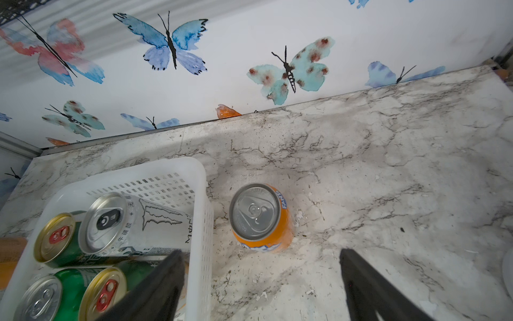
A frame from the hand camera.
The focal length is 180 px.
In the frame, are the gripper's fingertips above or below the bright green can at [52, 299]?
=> above
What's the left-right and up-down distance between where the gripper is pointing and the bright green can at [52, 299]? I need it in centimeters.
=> 21.5 cm left, 11.7 cm down
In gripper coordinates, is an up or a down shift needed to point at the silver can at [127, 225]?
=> down
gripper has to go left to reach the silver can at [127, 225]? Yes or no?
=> yes
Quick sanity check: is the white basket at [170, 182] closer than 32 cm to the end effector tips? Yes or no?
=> yes
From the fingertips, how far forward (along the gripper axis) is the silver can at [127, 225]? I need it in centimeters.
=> around 6.2 cm
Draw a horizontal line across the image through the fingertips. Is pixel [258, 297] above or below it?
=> below
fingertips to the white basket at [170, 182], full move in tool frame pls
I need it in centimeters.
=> 13.3 cm left, 6.0 cm down, 16.2 cm forward
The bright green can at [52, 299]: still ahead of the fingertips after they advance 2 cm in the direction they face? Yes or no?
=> yes
